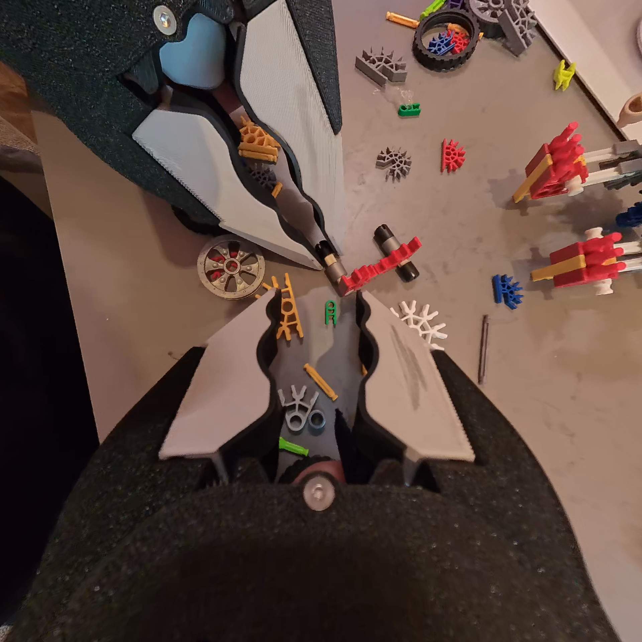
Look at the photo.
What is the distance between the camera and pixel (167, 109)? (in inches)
3.6 inches

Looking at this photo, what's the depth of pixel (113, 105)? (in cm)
8.7 centimetres

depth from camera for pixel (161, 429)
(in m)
0.067 metres

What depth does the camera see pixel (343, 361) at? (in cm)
15.7 centimetres

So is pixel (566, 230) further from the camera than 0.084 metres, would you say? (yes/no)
Yes

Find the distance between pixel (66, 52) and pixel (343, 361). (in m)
0.153 metres

